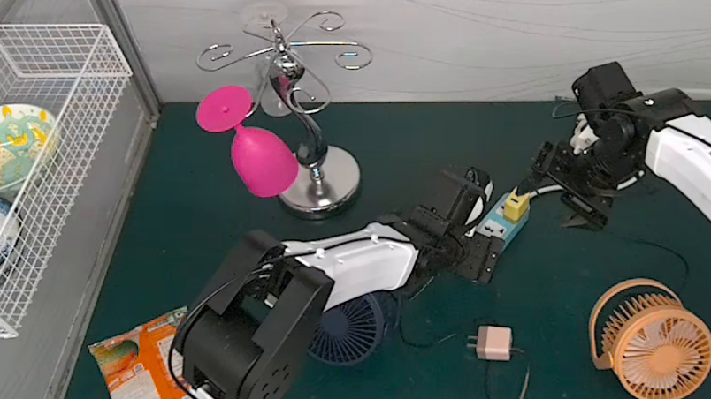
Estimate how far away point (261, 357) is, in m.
0.52
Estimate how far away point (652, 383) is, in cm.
83.5
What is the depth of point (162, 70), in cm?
120.6
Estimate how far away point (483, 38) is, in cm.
118.2
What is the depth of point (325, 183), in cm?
112.5
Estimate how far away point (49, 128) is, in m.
0.71
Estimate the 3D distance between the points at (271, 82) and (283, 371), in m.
0.49
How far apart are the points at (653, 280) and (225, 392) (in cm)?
61.3
